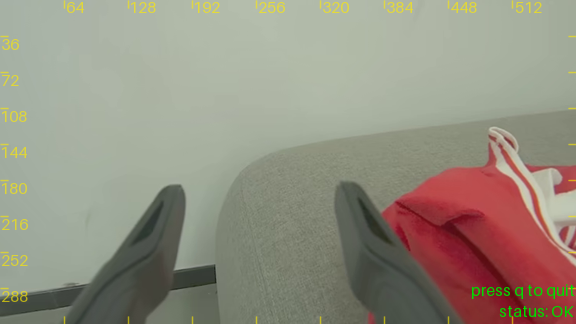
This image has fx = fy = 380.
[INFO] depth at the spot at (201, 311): 0.638 m.
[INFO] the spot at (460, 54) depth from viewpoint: 0.567 m.
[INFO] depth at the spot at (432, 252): 0.165 m.
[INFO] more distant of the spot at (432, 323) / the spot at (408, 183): The spot at (408, 183).
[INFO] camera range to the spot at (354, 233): 0.087 m.
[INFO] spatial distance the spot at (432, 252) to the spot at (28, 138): 0.511 m.
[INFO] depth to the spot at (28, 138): 0.468 m.
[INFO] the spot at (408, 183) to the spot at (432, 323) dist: 0.293 m.
